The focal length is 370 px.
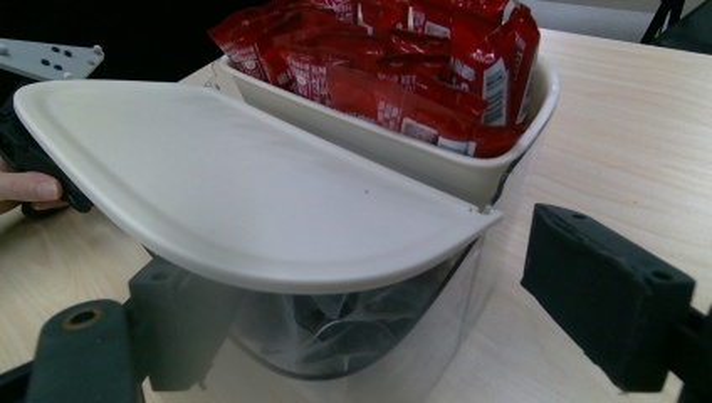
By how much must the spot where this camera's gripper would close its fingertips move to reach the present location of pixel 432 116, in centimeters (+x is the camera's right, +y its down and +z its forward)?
(1.6, -3.4, 0.6)

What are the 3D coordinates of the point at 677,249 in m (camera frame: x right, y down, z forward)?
(0.198, 0.030, 0.223)

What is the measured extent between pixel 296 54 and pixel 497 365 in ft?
0.611

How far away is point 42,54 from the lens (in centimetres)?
25.8

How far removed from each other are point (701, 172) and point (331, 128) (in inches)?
10.99

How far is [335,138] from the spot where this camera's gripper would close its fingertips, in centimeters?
5.1

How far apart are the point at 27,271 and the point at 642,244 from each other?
1.490ft

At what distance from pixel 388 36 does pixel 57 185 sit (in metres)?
0.261

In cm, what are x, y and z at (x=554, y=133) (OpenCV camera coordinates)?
(16.9, -5.7, 30.8)

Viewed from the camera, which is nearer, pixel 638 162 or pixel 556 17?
pixel 638 162

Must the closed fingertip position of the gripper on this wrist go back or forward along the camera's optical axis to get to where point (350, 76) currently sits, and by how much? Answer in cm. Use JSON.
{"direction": "forward", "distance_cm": 2.1}

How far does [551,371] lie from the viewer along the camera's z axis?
19.1 centimetres

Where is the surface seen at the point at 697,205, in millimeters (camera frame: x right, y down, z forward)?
(227, 3, 241)

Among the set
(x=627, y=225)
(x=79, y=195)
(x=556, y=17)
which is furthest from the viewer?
(x=556, y=17)

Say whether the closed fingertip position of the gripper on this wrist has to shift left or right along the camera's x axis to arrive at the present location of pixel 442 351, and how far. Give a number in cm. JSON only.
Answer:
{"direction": "right", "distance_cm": 3.8}

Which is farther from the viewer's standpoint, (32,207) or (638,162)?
(32,207)

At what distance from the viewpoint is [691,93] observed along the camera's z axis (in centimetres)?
31.4

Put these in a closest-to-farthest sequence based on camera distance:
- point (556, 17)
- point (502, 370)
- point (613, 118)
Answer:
1. point (502, 370)
2. point (613, 118)
3. point (556, 17)

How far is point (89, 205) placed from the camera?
27.1 cm

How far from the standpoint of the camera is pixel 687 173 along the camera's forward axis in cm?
25.9

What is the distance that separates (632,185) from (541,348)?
14.7cm

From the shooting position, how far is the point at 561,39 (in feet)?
1.330

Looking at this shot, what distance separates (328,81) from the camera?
0.142 m

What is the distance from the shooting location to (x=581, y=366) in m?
0.190

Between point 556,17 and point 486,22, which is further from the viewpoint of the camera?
point 556,17

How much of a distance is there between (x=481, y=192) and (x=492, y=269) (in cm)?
13.5

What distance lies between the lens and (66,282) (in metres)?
0.282
